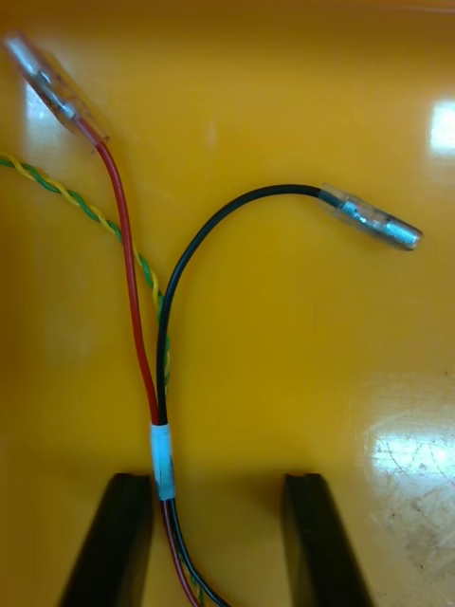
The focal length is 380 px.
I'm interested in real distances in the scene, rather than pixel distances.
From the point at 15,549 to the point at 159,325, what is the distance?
8.5cm

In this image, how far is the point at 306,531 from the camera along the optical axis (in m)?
0.080

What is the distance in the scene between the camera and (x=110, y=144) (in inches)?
3.00

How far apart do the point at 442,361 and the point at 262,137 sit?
66 mm

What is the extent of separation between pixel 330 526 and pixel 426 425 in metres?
0.036

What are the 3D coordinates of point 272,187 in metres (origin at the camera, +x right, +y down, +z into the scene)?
(0.011, -0.024, 0.077)

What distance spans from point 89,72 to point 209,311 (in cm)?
5.4

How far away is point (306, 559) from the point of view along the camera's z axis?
7.4cm

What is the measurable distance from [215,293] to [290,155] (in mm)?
33

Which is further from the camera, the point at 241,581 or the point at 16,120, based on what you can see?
the point at 241,581

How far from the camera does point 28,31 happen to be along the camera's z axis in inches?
2.77

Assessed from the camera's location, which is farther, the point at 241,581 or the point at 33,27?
the point at 241,581

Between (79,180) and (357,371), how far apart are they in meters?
0.076

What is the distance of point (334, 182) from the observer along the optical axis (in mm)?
77

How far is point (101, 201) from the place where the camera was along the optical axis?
0.080 meters

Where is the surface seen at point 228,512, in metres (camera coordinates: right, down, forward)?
(0.003, 0.058, 0.103)

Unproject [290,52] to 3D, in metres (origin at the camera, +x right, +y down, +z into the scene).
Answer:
(0.014, -0.048, 0.070)

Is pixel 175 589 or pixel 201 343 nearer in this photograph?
pixel 201 343

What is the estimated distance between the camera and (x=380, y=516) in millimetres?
102

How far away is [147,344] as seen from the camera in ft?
0.292

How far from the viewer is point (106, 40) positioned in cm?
7.1
